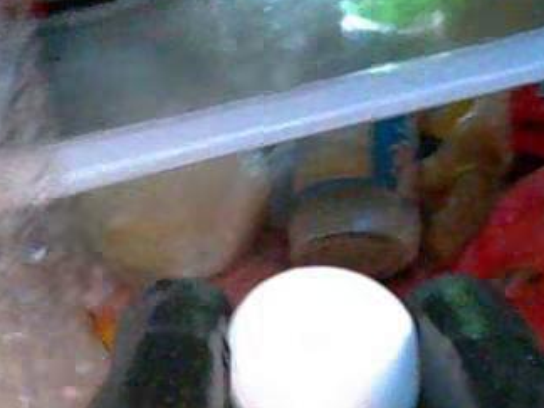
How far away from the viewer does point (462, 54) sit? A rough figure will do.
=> 29 cm
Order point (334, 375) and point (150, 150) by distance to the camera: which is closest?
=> point (334, 375)
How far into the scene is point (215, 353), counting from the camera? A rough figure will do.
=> 8 cm
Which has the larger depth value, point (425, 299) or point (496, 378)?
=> point (425, 299)
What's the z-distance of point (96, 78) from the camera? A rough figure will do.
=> 40 cm
